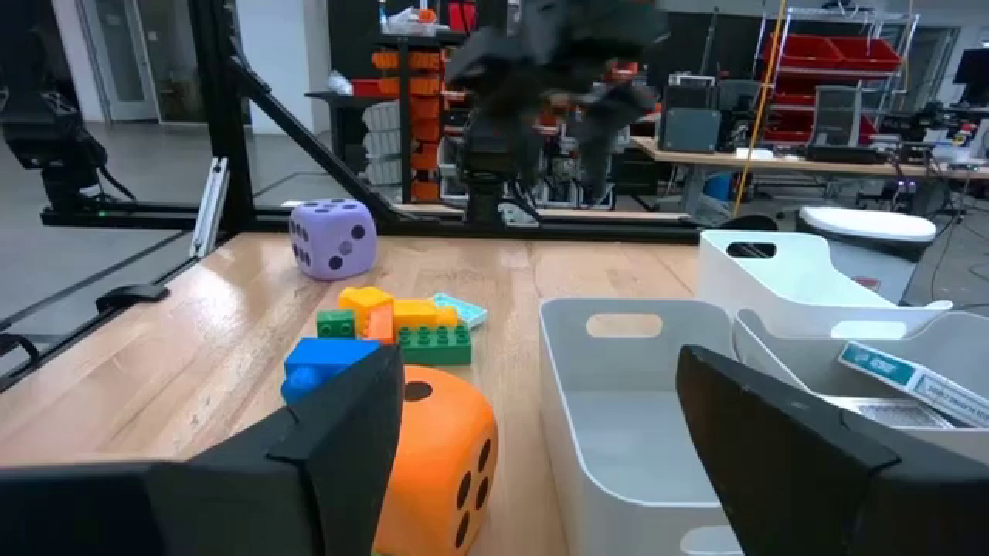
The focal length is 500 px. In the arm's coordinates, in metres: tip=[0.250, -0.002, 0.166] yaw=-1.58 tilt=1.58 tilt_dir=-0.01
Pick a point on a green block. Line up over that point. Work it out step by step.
Green block: pixel (435, 346)
Spot straight below the gripper: below the image
Error right in the image ≈ -0.058 m
Error up in the image ≈ 0.277 m
Image right, in the arm's axes = (cos(yaw), sin(yaw)) = (cos(-1.58), sin(-1.58)) = (-0.009, -1.000)
Image up, in the arm's axes = (-sin(yaw), cos(yaw)) = (1.000, -0.009)
Move = error right × image right + error up × image up = -0.058 × (-0.009, -1.000) + 0.277 × (1.000, -0.009) = (0.278, 0.056) m
New position = tip + move = (0.250, -0.002) + (0.278, 0.056) = (0.528, 0.054) m
Length of the move = √(0.278² + 0.056²) = 0.284 m
Already lined up (within 0.02 m)? 0.284 ≥ 0.02, so no
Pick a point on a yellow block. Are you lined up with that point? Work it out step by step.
Yellow block: pixel (365, 298)
Spot straight below the gripper: below the image
Error right in the image ≈ -0.125 m
Error up in the image ≈ 0.319 m
Image right, in the arm's axes = (cos(yaw), sin(yaw)) = (cos(-1.58), sin(-1.58)) = (-0.009, -1.000)
Image up, in the arm's axes = (-sin(yaw), cos(yaw)) = (1.000, -0.009)
Move = error right × image right + error up × image up = -0.125 × (-0.009, -1.000) + 0.319 × (1.000, -0.009) = (0.320, 0.122) m
New position = tip + move = (0.250, -0.002) + (0.320, 0.122) = (0.570, 0.120) m
Length of the move = √(0.320² + 0.122²) = 0.342 m
Lined up (within 0.02 m)? 0.342 ≥ 0.02, so no
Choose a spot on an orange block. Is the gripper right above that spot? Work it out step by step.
Orange block: pixel (441, 481)
Spot straight below the gripper: below the image
Error right in the image ≈ -0.031 m
Error up in the image ≈ 0.076 m
Image right, in the arm's axes = (cos(yaw), sin(yaw)) = (cos(-1.58), sin(-1.58)) = (-0.009, -1.000)
Image up, in the arm's axes = (-sin(yaw), cos(yaw)) = (1.000, -0.009)
Move = error right × image right + error up × image up = -0.031 × (-0.009, -1.000) + 0.076 × (1.000, -0.009) = (0.076, 0.030) m
New position = tip + move = (0.250, -0.002) + (0.076, 0.030) = (0.326, 0.028) m
Length of the move = √(0.076² + 0.030²) = 0.082 m
Lined up (within 0.02 m)? 0.082 ≥ 0.02, so no
